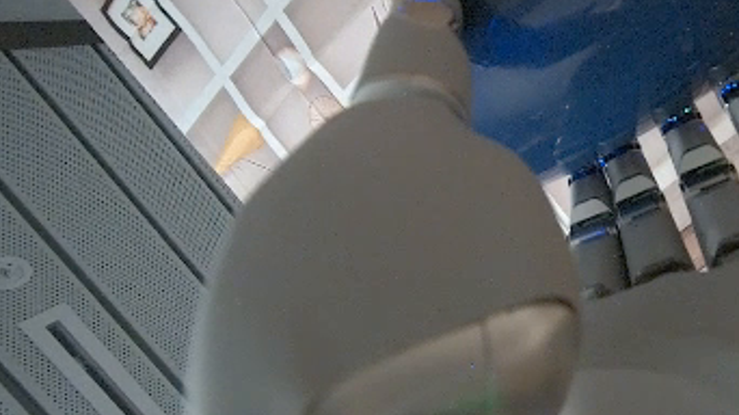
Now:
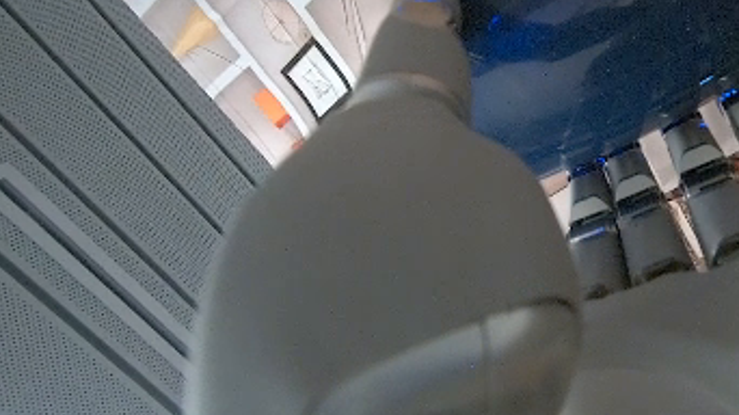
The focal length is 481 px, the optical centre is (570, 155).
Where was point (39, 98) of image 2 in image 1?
[106, 233]
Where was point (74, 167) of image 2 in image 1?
[130, 303]
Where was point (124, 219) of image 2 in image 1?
[175, 357]
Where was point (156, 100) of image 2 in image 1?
[219, 226]
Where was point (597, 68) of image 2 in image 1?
moved
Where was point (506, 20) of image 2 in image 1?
moved
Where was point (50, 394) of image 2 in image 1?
out of view
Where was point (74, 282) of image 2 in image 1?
out of view
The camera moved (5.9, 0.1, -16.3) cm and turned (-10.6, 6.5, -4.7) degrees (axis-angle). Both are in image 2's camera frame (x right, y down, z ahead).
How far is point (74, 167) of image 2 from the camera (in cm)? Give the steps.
Match in image 1: (130, 303)
Lens distortion: small, but non-square pixels can throw off triangulation
Depth ≈ 128.9 cm
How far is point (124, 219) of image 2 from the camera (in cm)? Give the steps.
Match in image 1: (175, 357)
Lens distortion: small, but non-square pixels can throw off triangulation
Depth ≈ 133.1 cm
